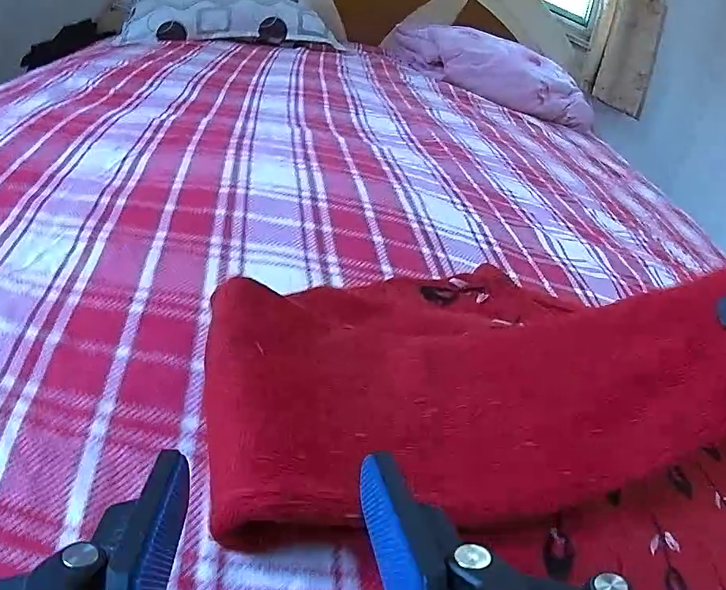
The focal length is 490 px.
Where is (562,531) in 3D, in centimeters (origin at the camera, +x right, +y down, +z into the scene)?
(10.3, 11.1, 20.3)

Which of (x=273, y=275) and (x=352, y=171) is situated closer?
(x=273, y=275)

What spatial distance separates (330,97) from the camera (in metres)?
0.780

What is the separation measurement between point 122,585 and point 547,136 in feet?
3.899

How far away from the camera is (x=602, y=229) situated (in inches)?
24.01

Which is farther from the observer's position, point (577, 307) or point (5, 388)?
point (577, 307)

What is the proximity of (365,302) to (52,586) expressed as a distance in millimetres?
260

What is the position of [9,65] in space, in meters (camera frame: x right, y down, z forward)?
(-1.254, -0.910, 1.306)

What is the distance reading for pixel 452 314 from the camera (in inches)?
12.69

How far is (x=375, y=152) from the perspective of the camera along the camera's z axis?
57.1 cm

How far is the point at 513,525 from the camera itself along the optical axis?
19.8 centimetres

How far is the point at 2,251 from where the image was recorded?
26.4 centimetres

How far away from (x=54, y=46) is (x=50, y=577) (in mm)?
1770

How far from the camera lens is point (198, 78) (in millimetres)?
743

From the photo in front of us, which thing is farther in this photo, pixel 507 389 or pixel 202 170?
pixel 202 170

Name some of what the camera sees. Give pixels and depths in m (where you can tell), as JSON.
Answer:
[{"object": "red knit sweater", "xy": [662, 582]}, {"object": "pink pillow", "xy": [495, 69], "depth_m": 1.225}, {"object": "patterned pillow", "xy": [220, 22], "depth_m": 1.081}]

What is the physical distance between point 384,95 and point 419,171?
16.94 inches

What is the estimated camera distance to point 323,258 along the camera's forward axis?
349 mm
